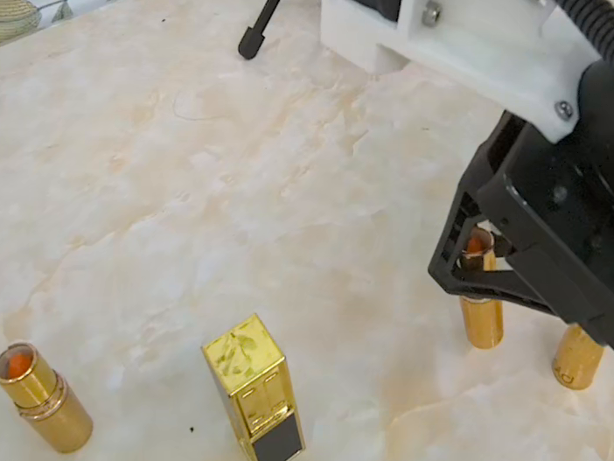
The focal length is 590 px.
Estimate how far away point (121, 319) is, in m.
0.308
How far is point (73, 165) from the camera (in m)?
0.386
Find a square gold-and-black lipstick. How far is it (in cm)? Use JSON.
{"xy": [254, 397], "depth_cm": 21.4}
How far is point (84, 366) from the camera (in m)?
0.291
